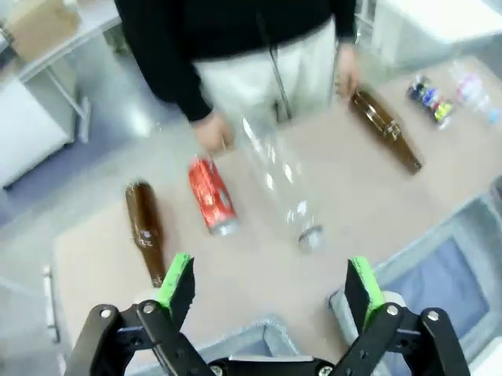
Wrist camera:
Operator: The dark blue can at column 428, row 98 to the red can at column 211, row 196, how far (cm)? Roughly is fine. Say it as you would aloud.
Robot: Forty-eight centimetres.
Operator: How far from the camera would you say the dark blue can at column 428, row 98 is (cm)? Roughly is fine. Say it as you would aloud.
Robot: Forty-nine centimetres.
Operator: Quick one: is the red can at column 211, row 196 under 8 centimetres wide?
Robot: Yep.
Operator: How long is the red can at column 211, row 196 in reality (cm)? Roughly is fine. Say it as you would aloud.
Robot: Fourteen centimetres.
